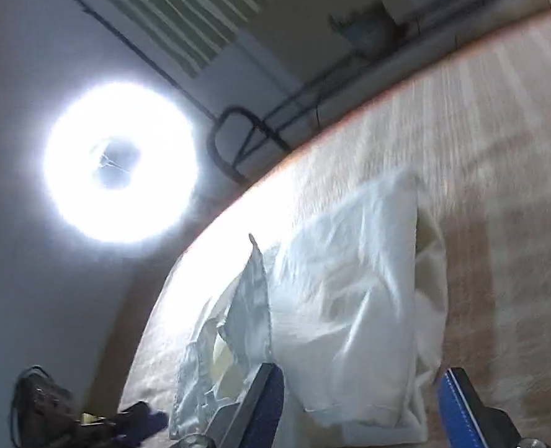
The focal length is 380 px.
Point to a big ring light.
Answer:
(123, 161)

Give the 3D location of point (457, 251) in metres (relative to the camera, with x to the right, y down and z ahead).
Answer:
(0.111, 0.016, 0.215)

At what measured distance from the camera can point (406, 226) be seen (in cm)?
20.3

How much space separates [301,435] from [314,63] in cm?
144.7

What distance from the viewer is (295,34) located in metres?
1.343

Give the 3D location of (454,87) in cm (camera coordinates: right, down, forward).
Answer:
(17.5, -14.6, 34.4)

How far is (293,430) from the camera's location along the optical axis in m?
0.164

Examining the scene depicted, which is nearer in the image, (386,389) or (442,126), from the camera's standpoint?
(386,389)

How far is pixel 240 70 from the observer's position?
1.473 meters

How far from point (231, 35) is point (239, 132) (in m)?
0.422

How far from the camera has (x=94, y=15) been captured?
105.9cm

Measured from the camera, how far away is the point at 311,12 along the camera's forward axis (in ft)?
4.151

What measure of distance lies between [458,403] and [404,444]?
96 mm

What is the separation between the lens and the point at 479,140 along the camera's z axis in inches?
10.38

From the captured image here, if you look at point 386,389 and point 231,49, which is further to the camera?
point 231,49

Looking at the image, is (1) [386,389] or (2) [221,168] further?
(2) [221,168]

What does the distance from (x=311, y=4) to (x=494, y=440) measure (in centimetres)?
145.7

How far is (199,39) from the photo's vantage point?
40.81 inches
